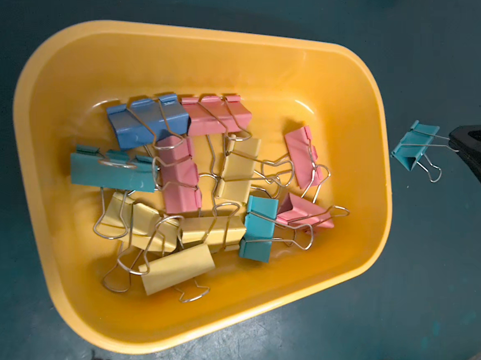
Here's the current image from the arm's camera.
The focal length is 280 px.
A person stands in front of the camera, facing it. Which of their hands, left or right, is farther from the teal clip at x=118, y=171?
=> Left.
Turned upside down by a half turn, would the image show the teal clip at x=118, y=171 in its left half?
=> No.
